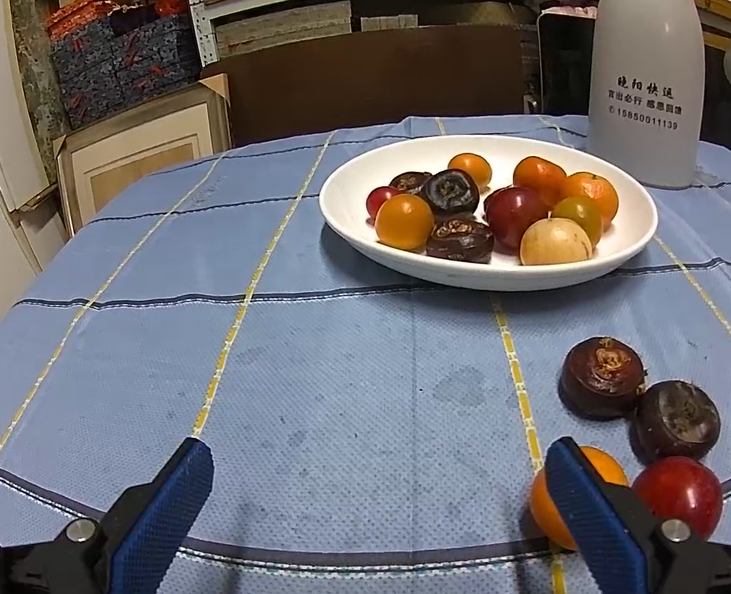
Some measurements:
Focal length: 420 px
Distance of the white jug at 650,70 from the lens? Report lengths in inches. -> 11.8 in
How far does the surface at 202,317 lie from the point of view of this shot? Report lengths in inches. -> 10.4 in
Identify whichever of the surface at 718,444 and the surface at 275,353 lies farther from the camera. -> the surface at 275,353
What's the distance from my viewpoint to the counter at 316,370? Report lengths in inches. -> 8.3 in
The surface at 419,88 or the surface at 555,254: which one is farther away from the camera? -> the surface at 419,88
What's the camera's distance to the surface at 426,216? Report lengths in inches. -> 10.4 in
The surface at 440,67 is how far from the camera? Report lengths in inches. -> 39.5 in
